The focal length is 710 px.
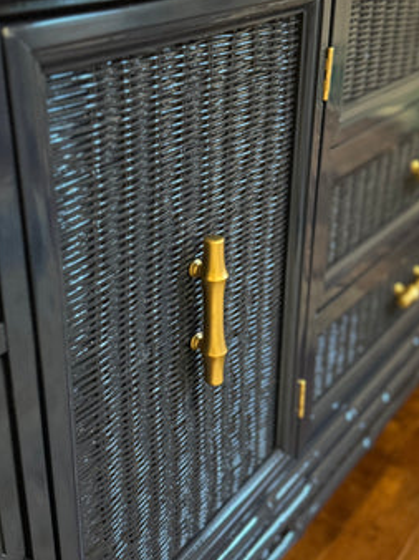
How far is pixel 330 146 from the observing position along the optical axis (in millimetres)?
794

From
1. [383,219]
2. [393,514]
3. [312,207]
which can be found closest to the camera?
[312,207]

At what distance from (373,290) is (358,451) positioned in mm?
255

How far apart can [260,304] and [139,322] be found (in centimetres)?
22

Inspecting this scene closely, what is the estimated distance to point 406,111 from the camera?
0.96m

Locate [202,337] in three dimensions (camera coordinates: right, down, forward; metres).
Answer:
(-0.01, 0.05, 0.66)

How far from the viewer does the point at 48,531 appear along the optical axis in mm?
561

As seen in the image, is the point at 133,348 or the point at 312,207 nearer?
the point at 133,348

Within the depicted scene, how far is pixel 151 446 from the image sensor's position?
26.2 inches

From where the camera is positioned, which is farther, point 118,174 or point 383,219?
point 383,219

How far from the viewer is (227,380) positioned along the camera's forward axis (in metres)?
0.76

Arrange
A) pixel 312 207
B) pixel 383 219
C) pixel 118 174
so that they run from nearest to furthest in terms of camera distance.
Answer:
1. pixel 118 174
2. pixel 312 207
3. pixel 383 219

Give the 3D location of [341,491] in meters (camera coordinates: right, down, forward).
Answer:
(0.23, 0.37, 1.28)

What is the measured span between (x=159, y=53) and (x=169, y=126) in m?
0.06

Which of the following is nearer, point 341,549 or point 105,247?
point 105,247

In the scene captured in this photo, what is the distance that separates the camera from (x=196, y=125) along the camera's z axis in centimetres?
59

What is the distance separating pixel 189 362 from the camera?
68 cm

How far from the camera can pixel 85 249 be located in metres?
0.52

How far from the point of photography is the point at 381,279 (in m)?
1.07

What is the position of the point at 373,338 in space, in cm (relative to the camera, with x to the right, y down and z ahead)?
(25, 9, 113)

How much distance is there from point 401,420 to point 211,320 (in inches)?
37.5

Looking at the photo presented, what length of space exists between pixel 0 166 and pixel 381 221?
70 centimetres

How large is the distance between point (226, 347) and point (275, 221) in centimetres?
16
